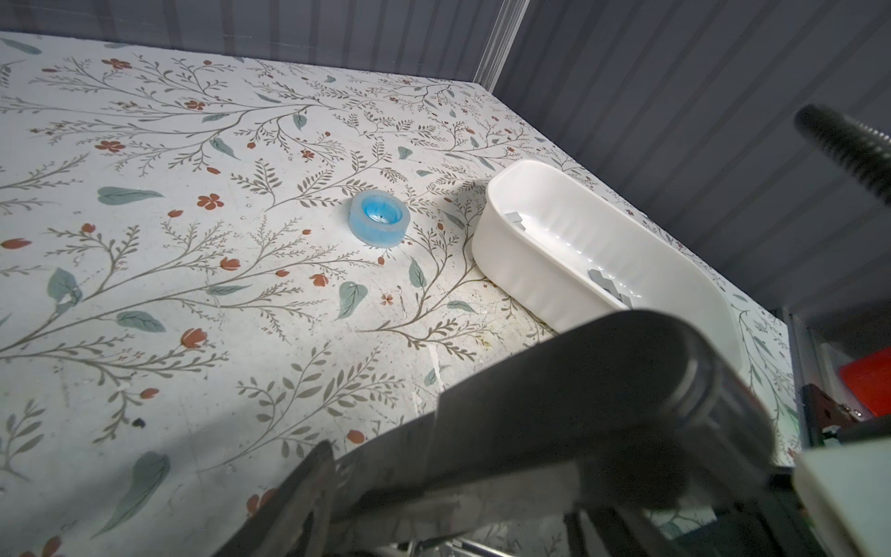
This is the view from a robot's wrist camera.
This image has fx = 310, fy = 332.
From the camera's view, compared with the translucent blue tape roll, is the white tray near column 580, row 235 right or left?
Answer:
right
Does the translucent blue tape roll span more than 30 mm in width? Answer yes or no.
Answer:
Yes
